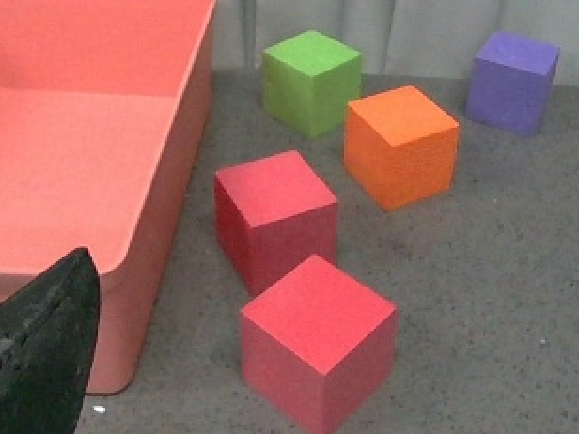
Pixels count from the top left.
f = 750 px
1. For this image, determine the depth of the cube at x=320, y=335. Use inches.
14.9 in
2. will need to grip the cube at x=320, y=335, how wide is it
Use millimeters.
82 mm
